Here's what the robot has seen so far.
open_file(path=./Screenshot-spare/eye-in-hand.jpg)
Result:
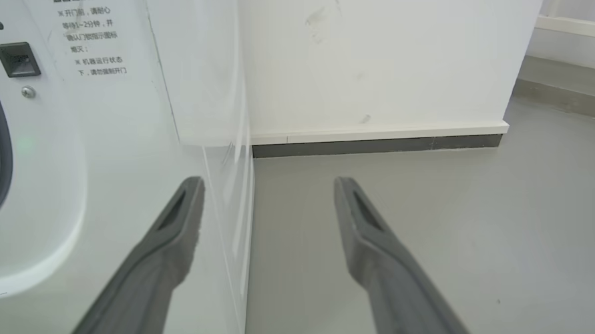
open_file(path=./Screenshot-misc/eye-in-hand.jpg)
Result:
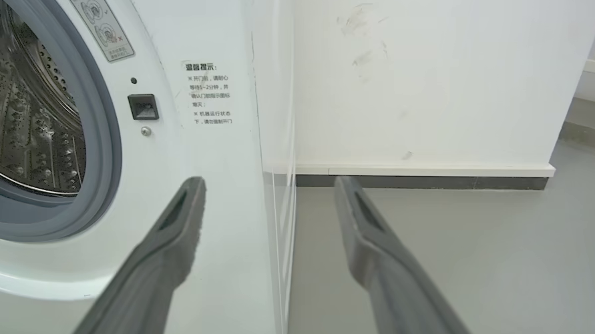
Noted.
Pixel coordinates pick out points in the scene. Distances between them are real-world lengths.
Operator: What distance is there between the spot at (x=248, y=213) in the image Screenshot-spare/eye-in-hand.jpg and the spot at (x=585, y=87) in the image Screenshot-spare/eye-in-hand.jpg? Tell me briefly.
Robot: approx 121.9 centimeters
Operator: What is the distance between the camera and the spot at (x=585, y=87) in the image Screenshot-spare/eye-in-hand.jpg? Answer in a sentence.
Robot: The depth is 115.5 centimeters.
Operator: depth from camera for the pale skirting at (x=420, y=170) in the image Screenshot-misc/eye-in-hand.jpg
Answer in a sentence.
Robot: The depth is 92.6 centimeters.
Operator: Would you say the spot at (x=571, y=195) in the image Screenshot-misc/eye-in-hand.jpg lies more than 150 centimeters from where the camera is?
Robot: No.
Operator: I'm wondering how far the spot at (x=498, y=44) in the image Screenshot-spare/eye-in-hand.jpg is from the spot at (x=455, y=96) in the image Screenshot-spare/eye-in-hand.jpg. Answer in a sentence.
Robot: That's roughly 14.2 centimeters.
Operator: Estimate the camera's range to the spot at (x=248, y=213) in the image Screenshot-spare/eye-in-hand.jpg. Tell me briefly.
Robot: 66.4 centimeters, roughly.
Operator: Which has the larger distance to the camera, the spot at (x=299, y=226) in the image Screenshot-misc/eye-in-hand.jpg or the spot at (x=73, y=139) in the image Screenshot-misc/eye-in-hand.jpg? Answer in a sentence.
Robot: The spot at (x=299, y=226) in the image Screenshot-misc/eye-in-hand.jpg, it's more distant.
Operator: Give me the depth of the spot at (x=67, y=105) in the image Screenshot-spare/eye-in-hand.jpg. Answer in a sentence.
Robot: The spot at (x=67, y=105) in the image Screenshot-spare/eye-in-hand.jpg sits about 19.8 centimeters away.
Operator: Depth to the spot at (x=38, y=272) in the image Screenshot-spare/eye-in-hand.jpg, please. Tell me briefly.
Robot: Roughly 30.3 centimeters from the viewpoint.
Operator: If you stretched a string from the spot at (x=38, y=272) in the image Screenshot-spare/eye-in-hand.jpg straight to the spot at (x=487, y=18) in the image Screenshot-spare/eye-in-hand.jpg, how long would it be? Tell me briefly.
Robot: Roughly 91.8 centimeters in a straight line.
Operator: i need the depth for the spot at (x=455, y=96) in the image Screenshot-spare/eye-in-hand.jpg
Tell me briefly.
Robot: Around 85.9 centimeters.
